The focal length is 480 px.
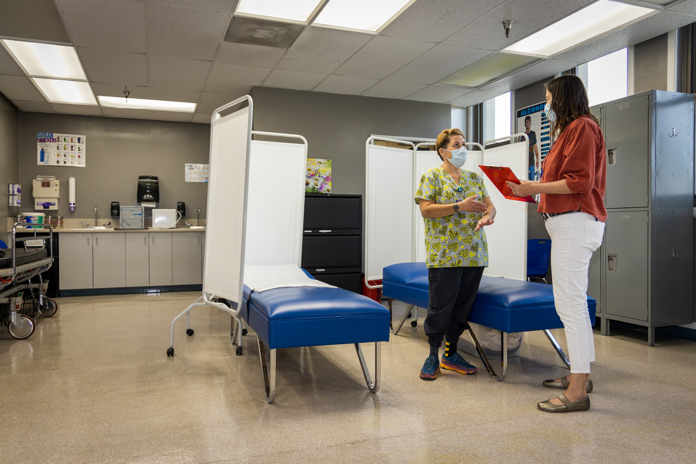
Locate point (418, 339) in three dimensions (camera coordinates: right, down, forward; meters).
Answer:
(0.56, 0.85, 3.80)

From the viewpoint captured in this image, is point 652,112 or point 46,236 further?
point 46,236

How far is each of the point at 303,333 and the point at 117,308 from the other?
12.2ft

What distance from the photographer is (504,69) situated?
5.02 metres

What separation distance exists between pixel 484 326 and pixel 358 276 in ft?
6.64

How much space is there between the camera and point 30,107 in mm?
6379

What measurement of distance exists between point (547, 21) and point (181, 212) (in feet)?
18.1

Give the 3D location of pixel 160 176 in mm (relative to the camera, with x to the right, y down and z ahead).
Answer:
(-2846, -837, 7234)

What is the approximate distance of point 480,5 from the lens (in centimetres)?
348

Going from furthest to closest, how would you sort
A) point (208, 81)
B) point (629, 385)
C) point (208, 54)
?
point (208, 81), point (208, 54), point (629, 385)

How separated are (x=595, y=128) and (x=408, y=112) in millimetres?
4212

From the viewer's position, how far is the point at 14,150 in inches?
251

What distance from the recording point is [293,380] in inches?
108

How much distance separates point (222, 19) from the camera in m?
3.68

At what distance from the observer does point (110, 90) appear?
5.55m

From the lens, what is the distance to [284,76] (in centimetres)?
516

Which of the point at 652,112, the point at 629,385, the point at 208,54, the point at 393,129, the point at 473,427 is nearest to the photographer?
the point at 473,427

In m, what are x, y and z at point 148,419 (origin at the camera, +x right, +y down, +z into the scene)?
(-0.91, 0.85, 2.17)

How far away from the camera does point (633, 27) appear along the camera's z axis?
12.7ft

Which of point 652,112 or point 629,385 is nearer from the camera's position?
point 629,385

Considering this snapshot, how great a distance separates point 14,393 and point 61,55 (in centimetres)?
337

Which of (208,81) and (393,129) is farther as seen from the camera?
(393,129)

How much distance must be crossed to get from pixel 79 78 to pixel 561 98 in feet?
16.1
